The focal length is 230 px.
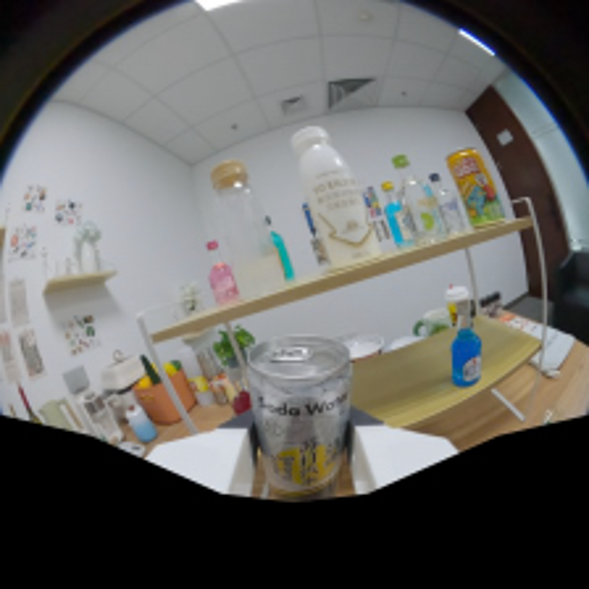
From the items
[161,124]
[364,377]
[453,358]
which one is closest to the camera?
[453,358]

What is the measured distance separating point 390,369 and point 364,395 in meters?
0.070

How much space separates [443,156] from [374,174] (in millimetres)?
905

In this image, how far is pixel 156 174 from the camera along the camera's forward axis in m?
1.377

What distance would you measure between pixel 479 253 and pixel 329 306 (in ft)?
5.591

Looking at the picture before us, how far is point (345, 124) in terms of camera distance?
5.813 feet

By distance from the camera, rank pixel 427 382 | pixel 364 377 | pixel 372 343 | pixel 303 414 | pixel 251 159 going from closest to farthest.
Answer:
pixel 303 414 → pixel 427 382 → pixel 364 377 → pixel 372 343 → pixel 251 159

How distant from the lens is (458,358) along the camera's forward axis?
0.197m

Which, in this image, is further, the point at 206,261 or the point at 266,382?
the point at 206,261

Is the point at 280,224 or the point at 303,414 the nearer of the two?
the point at 303,414

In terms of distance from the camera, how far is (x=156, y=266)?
126.9cm

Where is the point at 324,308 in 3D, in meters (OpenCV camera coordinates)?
(0.267, 0.114, 2.030)

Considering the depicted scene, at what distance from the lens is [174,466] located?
53mm

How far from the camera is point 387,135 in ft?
5.677

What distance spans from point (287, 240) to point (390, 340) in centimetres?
131.4

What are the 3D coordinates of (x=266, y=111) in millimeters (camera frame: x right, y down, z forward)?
(-248, -1654, 1542)

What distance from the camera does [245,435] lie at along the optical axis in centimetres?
9.1

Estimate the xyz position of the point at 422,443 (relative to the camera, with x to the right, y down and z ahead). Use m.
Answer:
(0.050, 0.058, 0.065)

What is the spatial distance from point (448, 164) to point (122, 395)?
1.011 m

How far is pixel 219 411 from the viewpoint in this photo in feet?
2.112

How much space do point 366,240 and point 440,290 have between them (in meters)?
2.135

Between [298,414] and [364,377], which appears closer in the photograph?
[298,414]

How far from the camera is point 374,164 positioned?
180.1 cm
